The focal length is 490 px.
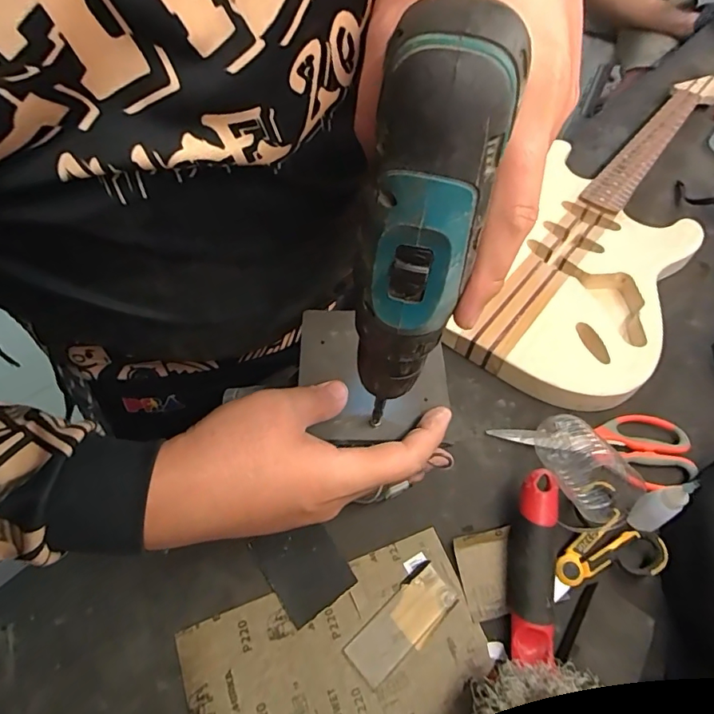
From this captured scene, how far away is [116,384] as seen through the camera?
426 millimetres

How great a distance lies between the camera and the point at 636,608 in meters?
0.398

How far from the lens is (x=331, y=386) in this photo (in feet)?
1.078

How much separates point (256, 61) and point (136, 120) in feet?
0.171

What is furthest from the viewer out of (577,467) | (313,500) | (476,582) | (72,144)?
(577,467)

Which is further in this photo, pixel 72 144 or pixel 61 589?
pixel 61 589

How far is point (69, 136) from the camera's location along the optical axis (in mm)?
185

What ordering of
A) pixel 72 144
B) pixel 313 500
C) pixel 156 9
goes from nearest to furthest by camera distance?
pixel 156 9 → pixel 72 144 → pixel 313 500

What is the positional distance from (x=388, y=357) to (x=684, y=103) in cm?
99.7

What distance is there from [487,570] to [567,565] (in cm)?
6.8

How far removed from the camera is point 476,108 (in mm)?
141

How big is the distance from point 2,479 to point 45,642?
23.8 cm

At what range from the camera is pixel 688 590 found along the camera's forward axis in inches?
15.55

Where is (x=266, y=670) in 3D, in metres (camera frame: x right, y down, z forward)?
(-0.070, 0.241, 0.374)

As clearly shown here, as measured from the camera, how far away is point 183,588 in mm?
404

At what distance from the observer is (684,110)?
0.880m

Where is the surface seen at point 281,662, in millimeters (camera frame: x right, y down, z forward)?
(-59, 237, 378)

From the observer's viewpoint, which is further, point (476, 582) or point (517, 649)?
point (476, 582)

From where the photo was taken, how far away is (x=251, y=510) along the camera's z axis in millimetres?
256

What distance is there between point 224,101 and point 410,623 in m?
0.390

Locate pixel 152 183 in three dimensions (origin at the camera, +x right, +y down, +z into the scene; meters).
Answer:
(-0.089, -0.076, 0.212)

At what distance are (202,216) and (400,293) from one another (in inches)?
4.13

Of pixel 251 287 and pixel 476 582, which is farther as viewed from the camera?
pixel 476 582
